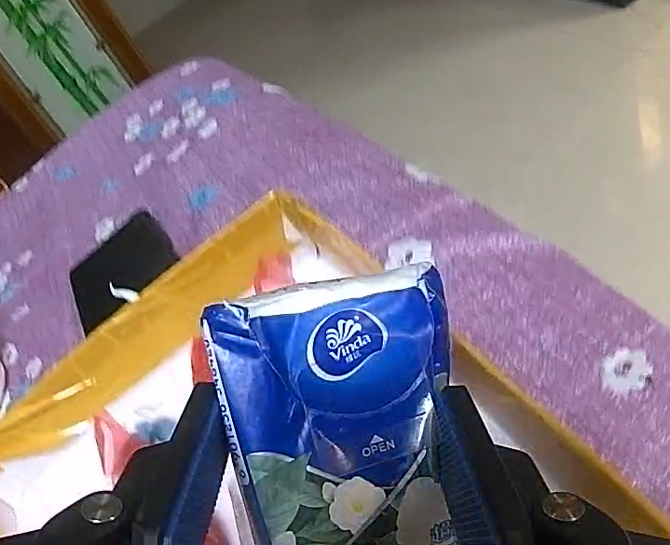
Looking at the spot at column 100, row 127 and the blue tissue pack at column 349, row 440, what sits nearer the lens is the blue tissue pack at column 349, row 440.
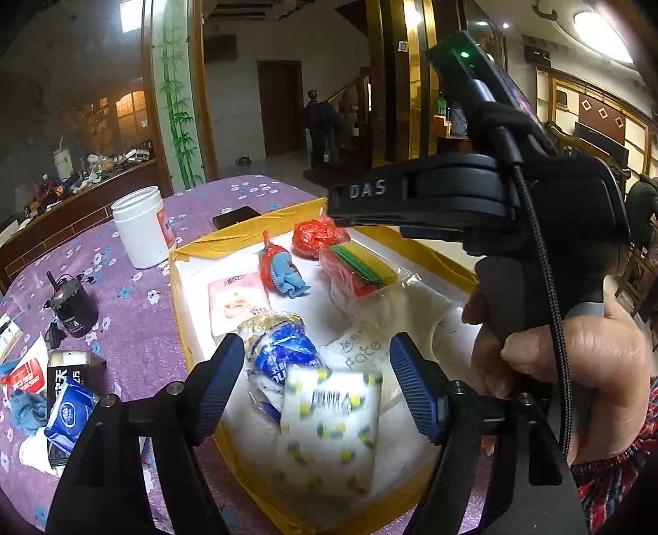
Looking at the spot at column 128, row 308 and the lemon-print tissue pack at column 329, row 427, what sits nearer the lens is the lemon-print tissue pack at column 329, row 427.
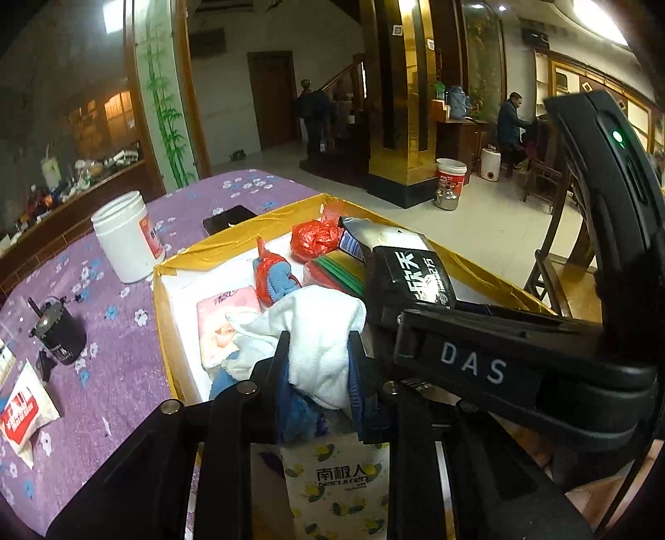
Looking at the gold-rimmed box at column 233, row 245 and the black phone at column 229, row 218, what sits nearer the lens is the gold-rimmed box.
